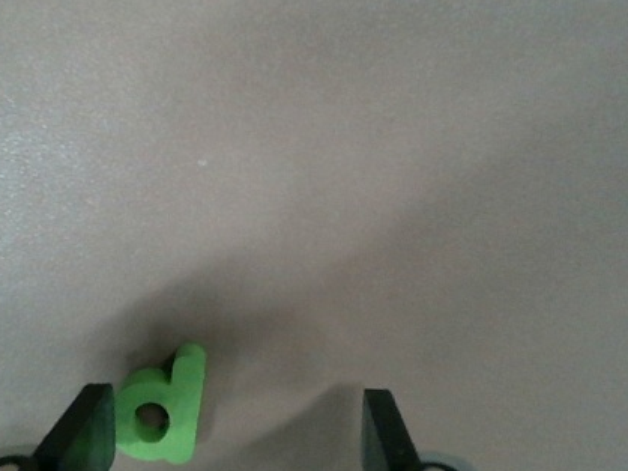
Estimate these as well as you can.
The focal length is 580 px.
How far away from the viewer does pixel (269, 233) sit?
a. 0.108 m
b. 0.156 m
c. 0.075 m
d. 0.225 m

b

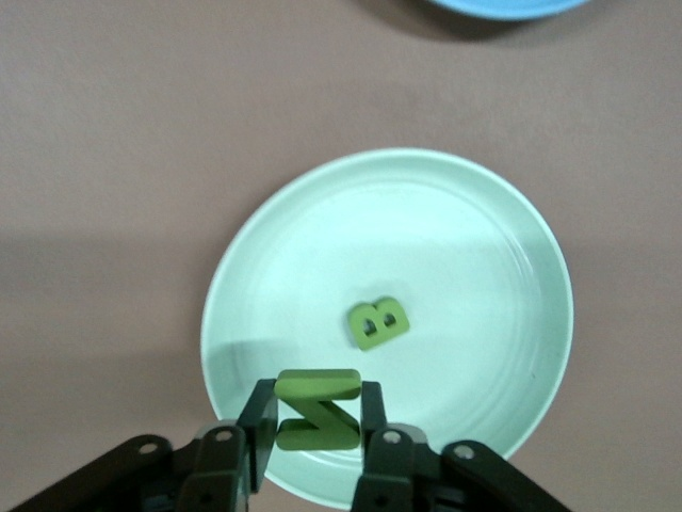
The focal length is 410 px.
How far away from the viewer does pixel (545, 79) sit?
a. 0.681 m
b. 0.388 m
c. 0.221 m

c

